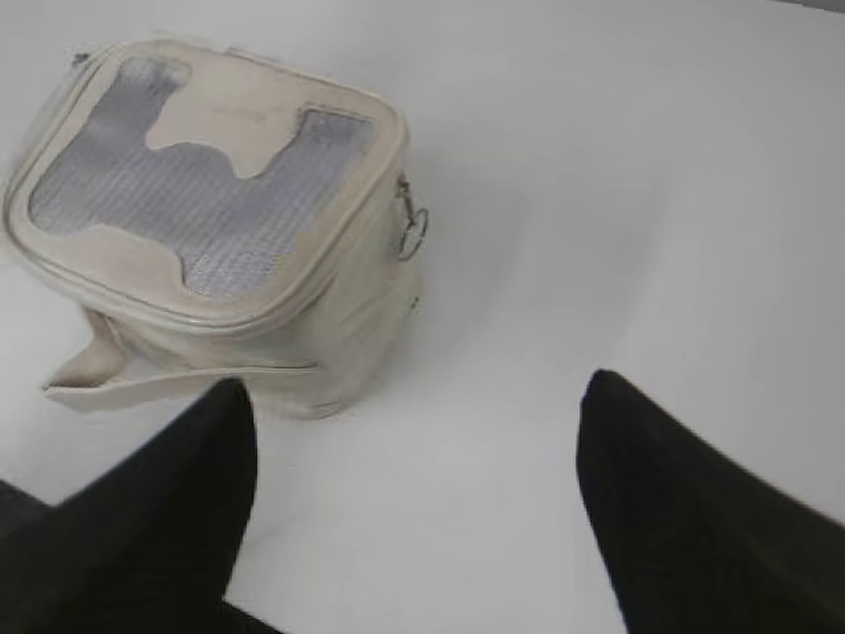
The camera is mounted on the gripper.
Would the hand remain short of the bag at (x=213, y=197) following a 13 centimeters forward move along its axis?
yep
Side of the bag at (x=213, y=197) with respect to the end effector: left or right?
left
